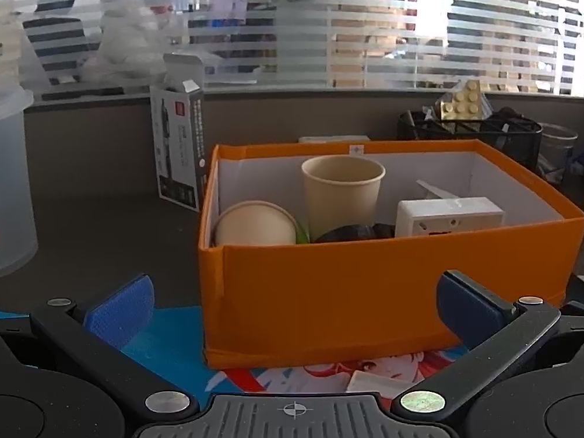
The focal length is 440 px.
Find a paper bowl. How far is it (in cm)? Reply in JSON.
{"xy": [254, 225], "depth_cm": 34.0}
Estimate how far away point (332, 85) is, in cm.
56.0
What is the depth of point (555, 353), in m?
0.08
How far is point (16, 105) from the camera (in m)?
0.34
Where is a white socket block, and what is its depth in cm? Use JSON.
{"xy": [450, 215], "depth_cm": 31.6}
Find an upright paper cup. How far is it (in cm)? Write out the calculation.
Location: (341, 195)
Opposite edges: (305, 199), (379, 191)
Size in the image = sqrt((379 - 305)^2 + (199 - 191)^2) = 74 px
Real size: about 6.4 cm
Distance from the camera = focal length * real size / size in the image = 440 * 6.4 / 74 = 38.1 cm
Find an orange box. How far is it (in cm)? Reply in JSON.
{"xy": [387, 291], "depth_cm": 26.1}
